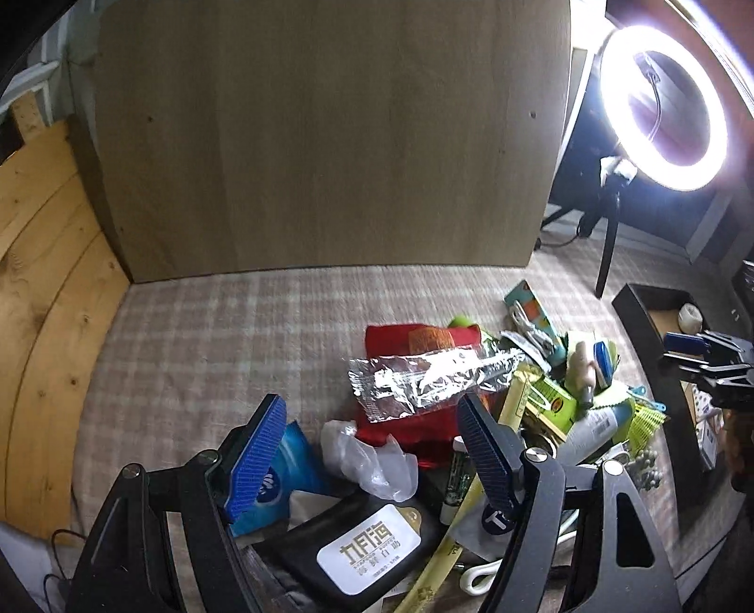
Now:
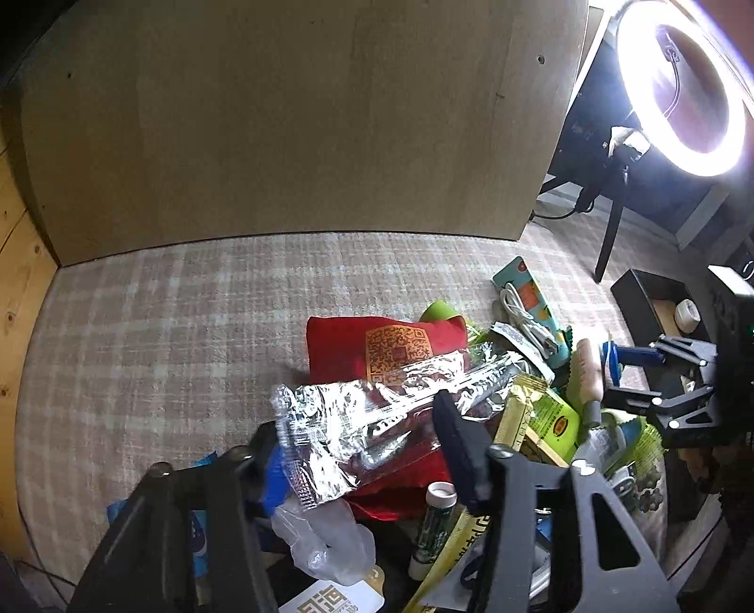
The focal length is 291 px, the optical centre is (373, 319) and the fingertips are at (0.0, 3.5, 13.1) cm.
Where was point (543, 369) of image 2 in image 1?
[542, 363]
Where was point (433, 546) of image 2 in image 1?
[459, 488]
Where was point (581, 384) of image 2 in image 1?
[578, 375]
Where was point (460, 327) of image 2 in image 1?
[476, 331]
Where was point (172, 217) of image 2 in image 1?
[248, 249]
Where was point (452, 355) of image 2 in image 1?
[469, 348]
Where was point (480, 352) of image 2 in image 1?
[490, 346]
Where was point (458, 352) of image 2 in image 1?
[474, 346]
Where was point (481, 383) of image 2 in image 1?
[491, 366]
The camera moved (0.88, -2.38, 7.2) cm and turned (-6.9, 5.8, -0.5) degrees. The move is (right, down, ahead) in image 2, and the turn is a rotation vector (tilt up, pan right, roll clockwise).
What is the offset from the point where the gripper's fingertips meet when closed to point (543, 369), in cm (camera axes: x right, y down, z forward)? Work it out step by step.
In image 1: (542, 363)
Lens distortion: large, but it mostly cancels out here
With the camera's turn undone = (542, 363) rotated by (6.9, -5.8, 0.5) degrees = (503, 328)
Shift in y = 328 - 369 = -41 px
Pixels from centre = 328 - 319 = 9 px
Depth = (focal length × move down - pixels from centre × move ahead) / shift = (291 × (-2.38) - 9 × 7.2) / (-41) = (-692.58 - 64.8) / (-41) = -757.38 / (-41) = 18.5 cm
Right of the camera ≈ 12.5 cm
Down from the camera ≈ 3.7 cm
Offset = (right, down, depth) - fingertips = (12.5, 3.7, 18.5) - (0.0, 3.5, 13.1) = (12.5, 0.2, 5.4) cm
Is that point where the fingertips would close? no
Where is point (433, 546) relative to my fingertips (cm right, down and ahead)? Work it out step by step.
In image 1: (459, 488)
Lens distortion: too large to triangulate
Estimated depth ≈ 11.7 cm
Right of the camera ≈ 3.2 cm
Down from the camera ≈ 12.1 cm
Offset = (right, down, depth) - fingertips = (3.2, 12.1, 11.7) - (0.0, 3.5, 13.1) = (3.2, 8.6, -1.4) cm
Is that point where the fingertips would close? no
